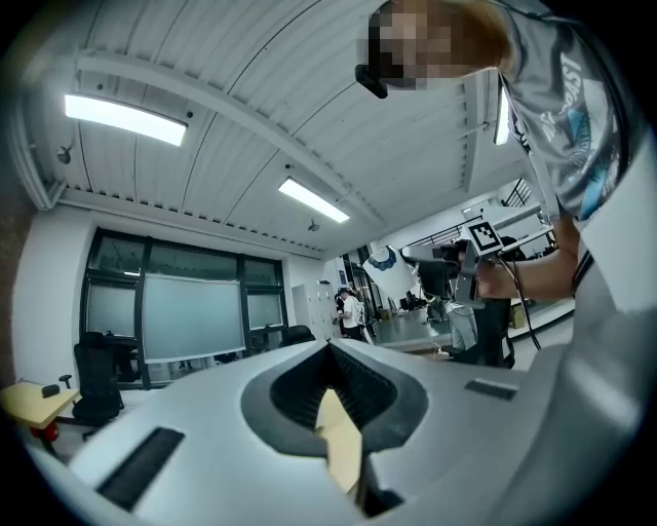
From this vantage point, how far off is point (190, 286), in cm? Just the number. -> 206.3
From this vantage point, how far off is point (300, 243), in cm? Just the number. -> 382.2
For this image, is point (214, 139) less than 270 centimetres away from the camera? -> yes
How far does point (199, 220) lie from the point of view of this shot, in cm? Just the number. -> 209.0
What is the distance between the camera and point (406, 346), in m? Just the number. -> 2.721
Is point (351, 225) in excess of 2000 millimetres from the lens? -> yes
